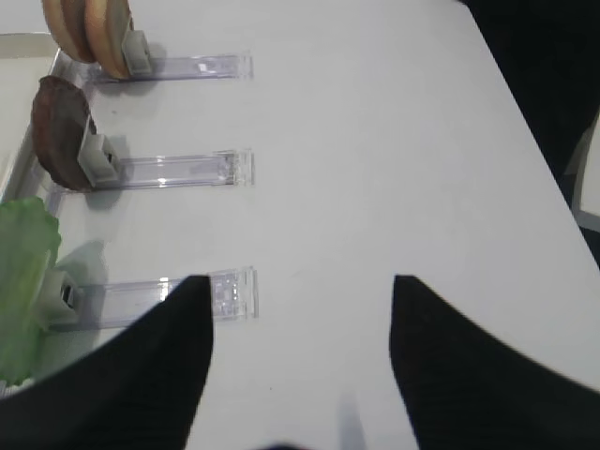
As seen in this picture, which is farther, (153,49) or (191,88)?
(153,49)

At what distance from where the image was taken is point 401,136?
449mm

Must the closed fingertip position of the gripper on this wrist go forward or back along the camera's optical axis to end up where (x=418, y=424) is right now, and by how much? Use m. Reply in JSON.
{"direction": "back", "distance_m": 0.022}

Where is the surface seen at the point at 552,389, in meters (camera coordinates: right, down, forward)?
(0.037, 0.026, 0.068)

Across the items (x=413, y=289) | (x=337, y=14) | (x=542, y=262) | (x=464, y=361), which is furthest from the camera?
(x=337, y=14)

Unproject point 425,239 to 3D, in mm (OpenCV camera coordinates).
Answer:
(101, 24, 379)

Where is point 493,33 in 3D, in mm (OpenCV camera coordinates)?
(235, -219, 569)

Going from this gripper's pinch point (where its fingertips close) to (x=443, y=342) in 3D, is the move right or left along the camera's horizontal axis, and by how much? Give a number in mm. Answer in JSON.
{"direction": "right", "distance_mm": 26}

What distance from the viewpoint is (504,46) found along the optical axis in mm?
561

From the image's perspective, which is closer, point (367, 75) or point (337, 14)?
point (367, 75)

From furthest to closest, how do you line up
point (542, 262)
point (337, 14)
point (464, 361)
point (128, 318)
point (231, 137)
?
point (337, 14), point (231, 137), point (542, 262), point (128, 318), point (464, 361)

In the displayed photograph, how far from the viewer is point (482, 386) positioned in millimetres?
69

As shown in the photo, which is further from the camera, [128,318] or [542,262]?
[542,262]

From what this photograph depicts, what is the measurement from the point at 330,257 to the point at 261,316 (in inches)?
2.89

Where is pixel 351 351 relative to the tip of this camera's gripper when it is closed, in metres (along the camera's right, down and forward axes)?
(0.035, 0.074, 0.201)

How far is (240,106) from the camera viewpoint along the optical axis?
471 millimetres

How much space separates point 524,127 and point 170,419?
0.459 m

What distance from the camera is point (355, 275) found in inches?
14.14

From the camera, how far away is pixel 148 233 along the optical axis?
1.244 ft

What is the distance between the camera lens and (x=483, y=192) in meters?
0.409

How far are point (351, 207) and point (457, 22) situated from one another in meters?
0.315

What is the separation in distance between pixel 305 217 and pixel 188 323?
29.5 centimetres

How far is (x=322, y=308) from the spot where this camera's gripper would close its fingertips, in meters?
0.225

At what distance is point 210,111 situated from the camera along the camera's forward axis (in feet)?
1.529

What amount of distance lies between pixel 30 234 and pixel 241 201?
0.160m

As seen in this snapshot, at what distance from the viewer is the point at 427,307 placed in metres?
0.098

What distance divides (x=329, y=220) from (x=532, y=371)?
316 mm
